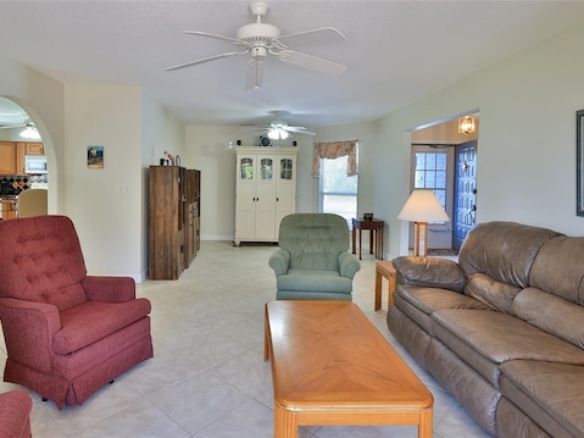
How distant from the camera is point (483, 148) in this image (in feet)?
12.5

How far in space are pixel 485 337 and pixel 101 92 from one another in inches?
175

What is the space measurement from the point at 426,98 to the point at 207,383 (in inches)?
165

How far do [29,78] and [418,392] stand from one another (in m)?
4.22

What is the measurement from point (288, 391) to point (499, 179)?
9.68 ft

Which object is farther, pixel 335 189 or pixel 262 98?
pixel 335 189

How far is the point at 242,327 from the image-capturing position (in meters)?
3.26

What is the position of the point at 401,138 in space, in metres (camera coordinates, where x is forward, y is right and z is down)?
(5.70, 1.56, -1.15)

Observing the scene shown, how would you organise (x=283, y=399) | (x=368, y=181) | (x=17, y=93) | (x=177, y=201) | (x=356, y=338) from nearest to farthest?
(x=283, y=399) < (x=356, y=338) < (x=17, y=93) < (x=177, y=201) < (x=368, y=181)

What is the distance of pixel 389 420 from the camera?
4.86 ft

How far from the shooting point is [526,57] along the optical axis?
322 centimetres

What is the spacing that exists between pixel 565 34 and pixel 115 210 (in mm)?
4502

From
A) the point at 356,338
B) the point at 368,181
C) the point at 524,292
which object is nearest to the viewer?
the point at 356,338

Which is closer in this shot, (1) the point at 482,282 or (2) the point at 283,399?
(2) the point at 283,399

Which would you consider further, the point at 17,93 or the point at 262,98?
the point at 262,98

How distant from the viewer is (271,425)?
6.42 feet

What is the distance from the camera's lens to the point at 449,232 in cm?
712

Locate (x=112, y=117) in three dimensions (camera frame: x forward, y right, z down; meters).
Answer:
(4.40, -2.10, -1.19)

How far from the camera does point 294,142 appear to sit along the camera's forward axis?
25.0ft

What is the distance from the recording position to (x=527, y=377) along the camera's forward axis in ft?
5.58

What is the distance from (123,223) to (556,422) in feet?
14.1

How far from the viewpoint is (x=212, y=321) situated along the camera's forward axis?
11.1ft

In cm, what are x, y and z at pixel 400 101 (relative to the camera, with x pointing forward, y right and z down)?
(526, 142, -155)
